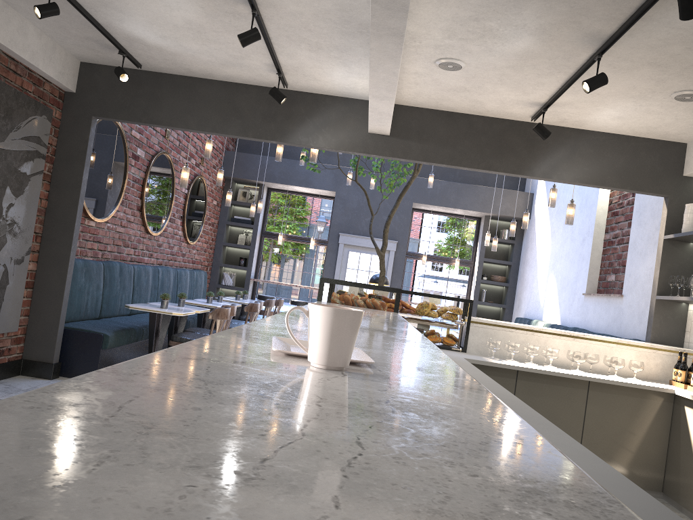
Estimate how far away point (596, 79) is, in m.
3.81
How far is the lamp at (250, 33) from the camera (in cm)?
393.2
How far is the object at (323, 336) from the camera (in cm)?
104.6
